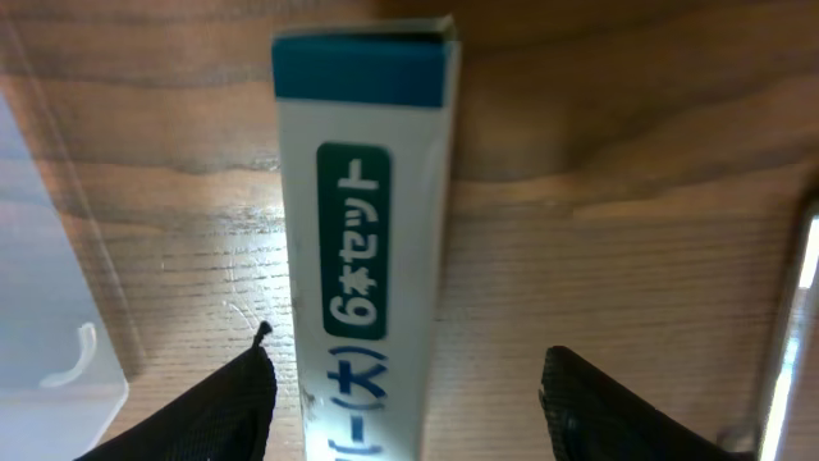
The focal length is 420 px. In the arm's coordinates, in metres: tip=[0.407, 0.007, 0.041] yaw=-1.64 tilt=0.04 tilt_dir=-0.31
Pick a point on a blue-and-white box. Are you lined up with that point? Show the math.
Blue-and-white box: at (365, 78)
Spot straight below the gripper: (404, 270)
Error right in the picture ≈ -0.005 m
Error up in the picture ≈ 0.067 m
Picture right, in the arm's axes = (cos(yaw), sin(yaw)) = (cos(-1.64), sin(-1.64)) = (-0.069, -0.998)
Picture up, in the arm's axes = (-sin(yaw), cos(yaw)) = (0.998, -0.069)
Move = error right * picture right + error up * picture up = -0.005 * (-0.069, -0.998) + 0.067 * (0.998, -0.069) = (0.067, 0.000) m
Target = tip + move = (0.407, 0.007) + (0.067, 0.000) = (0.474, 0.007) m
Distance to move = sqrt(0.067^2 + 0.000^2) = 0.067 m
Lined up (within 0.02 m)? 0.067 >= 0.02, so no
